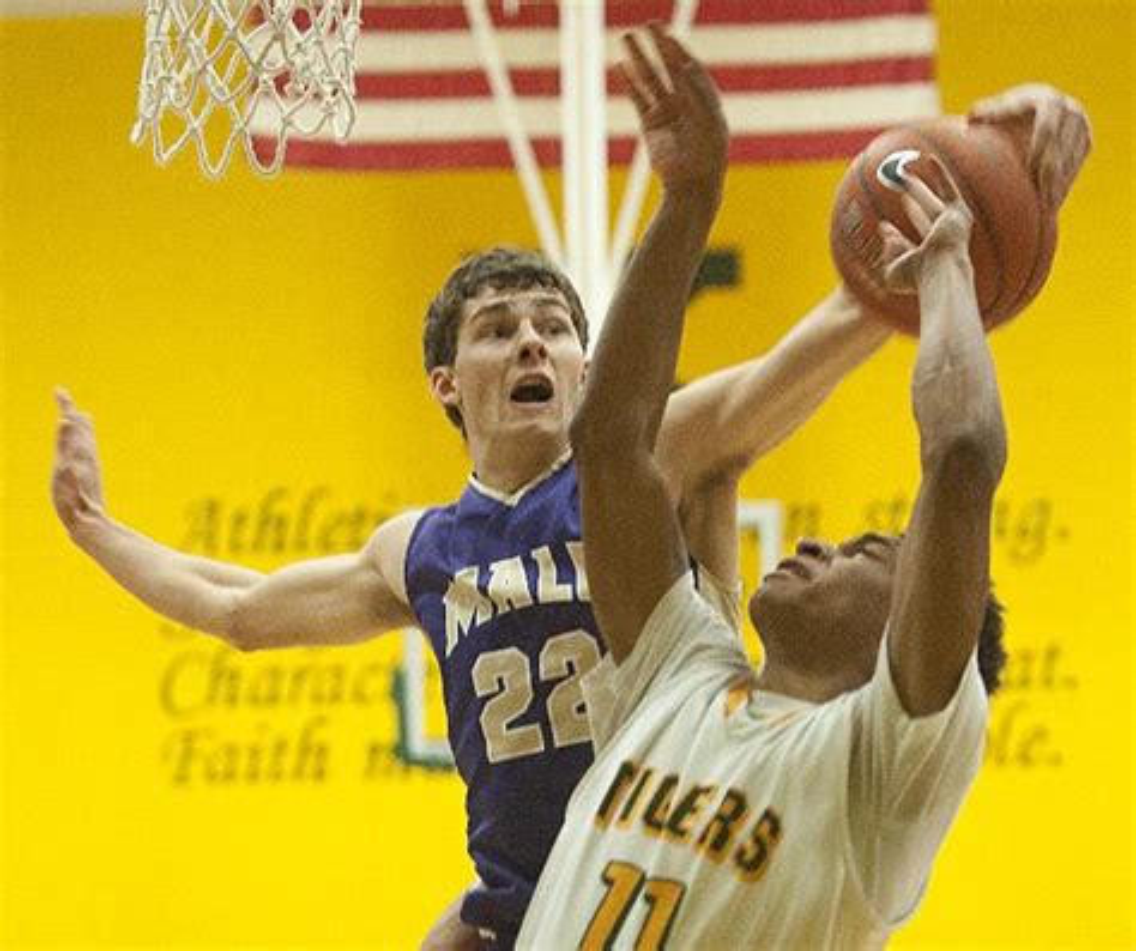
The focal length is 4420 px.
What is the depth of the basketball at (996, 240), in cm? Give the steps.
Edges: (830, 229), (1056, 230)
Physical span: about 30.6 cm
Span in pixels = sqrt((1056 - 830)^2 + (230 - 229)^2) = 226 px
Distance from the camera = focal length * physical span / span in pixels = 4420 * 30.6 / 226 = 598.5 cm
